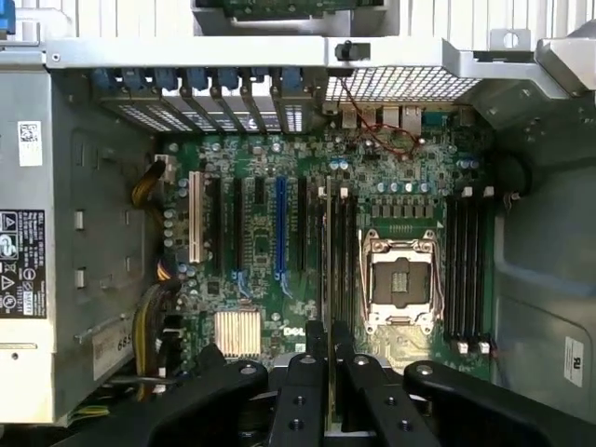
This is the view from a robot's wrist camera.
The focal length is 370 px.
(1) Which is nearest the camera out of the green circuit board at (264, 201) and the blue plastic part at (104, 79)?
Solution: blue plastic part
